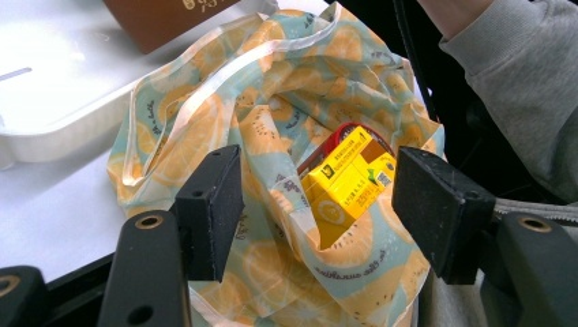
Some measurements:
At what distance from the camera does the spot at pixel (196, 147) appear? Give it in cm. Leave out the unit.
14.6
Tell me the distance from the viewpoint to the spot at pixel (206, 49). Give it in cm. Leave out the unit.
24.6
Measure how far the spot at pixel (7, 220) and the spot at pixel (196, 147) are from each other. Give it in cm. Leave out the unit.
11.8
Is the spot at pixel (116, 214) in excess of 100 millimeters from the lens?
Yes
